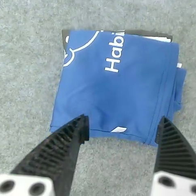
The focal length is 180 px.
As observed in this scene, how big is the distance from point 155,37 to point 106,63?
12.3 cm

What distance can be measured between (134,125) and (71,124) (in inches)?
5.82

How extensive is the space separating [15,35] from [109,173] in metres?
0.266

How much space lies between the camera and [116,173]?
0.311m

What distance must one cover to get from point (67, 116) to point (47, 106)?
0.243 feet

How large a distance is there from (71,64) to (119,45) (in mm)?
70

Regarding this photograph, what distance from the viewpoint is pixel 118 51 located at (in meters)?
0.253

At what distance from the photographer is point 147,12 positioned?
31.6 cm

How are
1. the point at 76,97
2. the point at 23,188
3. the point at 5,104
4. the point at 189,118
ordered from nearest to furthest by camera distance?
the point at 23,188, the point at 76,97, the point at 5,104, the point at 189,118

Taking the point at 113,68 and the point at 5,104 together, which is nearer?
the point at 113,68

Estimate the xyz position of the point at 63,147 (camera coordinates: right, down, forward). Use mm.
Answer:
(-18, 27, 101)

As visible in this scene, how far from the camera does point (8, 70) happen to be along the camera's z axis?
28.9 centimetres

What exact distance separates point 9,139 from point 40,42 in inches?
6.23

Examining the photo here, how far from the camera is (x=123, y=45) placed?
254mm

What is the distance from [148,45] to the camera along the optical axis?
25.4 centimetres

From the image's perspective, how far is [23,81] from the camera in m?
0.291

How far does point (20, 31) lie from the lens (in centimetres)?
29.0

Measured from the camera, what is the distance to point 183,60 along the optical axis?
0.325 meters

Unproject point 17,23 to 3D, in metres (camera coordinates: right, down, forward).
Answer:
(-0.125, -0.115, 0.290)

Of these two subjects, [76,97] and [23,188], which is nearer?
[23,188]

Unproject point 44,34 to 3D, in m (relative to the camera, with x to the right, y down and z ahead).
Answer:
(-0.085, -0.101, 0.294)

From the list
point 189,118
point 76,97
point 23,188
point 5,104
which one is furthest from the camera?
point 189,118

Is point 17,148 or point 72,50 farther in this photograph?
point 17,148
